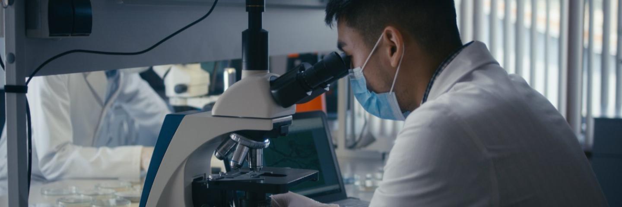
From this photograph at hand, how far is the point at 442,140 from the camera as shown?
2.77 feet

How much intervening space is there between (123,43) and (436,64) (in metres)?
0.57

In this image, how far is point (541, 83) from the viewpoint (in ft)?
10.6

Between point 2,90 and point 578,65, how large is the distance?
8.73 feet

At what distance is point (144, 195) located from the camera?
1.13 m

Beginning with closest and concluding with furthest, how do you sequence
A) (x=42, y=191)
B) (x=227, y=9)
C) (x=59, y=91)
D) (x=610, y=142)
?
(x=227, y=9)
(x=42, y=191)
(x=59, y=91)
(x=610, y=142)

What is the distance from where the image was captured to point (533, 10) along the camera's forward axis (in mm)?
3184

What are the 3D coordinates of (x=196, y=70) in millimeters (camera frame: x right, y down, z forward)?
(-466, -135, 2590)

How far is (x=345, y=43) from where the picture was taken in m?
1.11

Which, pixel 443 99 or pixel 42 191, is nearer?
pixel 443 99

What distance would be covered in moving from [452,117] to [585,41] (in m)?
2.61

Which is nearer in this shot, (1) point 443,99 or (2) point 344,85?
(1) point 443,99

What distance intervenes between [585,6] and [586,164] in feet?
8.03

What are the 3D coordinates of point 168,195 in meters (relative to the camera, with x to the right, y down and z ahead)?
(-0.25, 0.16, 1.11)

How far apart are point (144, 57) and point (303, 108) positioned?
1297 millimetres

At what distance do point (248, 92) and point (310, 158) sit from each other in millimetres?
773

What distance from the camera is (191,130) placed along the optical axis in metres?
1.06

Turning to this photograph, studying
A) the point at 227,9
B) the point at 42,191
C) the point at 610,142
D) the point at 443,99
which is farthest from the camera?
the point at 610,142

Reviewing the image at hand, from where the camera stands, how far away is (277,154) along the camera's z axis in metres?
1.70

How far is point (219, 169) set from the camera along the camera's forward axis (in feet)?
6.09

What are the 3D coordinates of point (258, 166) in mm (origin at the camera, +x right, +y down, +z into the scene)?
(-92, 110, 1110)

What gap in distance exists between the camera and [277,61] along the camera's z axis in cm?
317

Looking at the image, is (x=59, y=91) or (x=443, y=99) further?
(x=59, y=91)
